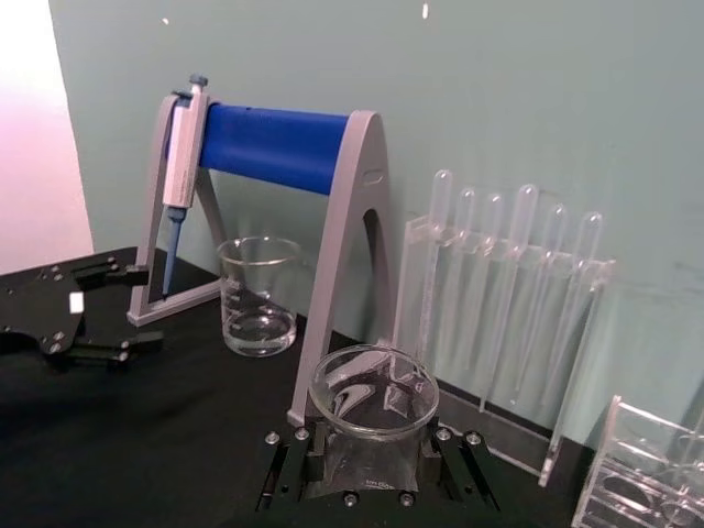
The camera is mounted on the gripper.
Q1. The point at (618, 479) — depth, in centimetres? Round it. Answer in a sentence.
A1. From the viewpoint of this photo, the point at (618, 479) is 34 centimetres away.

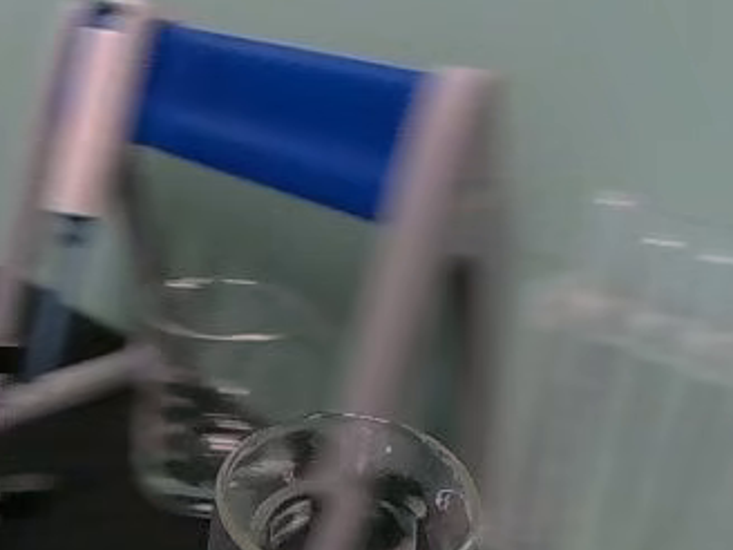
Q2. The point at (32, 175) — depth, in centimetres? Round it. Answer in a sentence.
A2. From the viewpoint of this photo, the point at (32, 175) is 52 centimetres away.

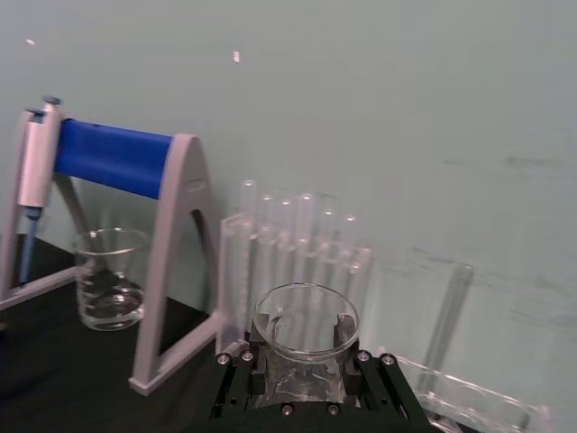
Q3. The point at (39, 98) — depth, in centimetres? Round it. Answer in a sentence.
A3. From the viewpoint of this photo, the point at (39, 98) is 62 centimetres away.

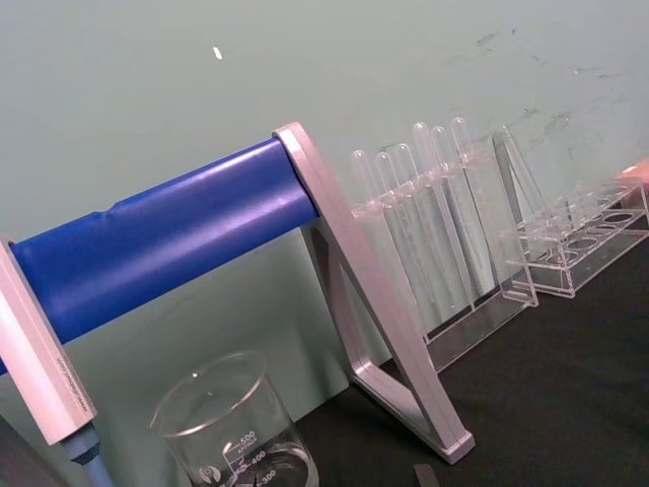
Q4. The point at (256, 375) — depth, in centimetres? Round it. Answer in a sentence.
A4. From the viewpoint of this photo, the point at (256, 375) is 34 centimetres away.

